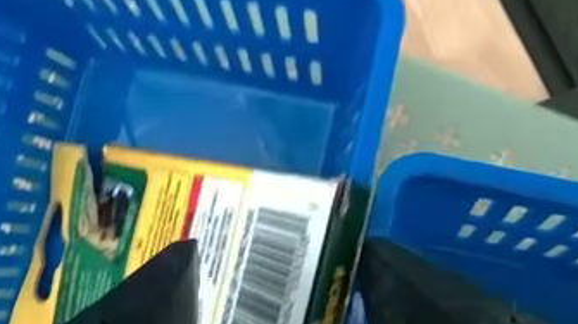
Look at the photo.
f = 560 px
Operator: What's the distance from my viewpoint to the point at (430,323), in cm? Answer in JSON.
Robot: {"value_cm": 8.0}
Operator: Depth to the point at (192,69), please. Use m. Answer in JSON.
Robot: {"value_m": 0.174}
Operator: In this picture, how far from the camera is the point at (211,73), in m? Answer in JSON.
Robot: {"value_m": 0.173}
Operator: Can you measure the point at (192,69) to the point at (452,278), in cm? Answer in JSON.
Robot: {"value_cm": 11.1}
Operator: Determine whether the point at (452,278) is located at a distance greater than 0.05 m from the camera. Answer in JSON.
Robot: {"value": true}
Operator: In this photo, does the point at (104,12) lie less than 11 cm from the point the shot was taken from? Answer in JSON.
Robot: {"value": false}
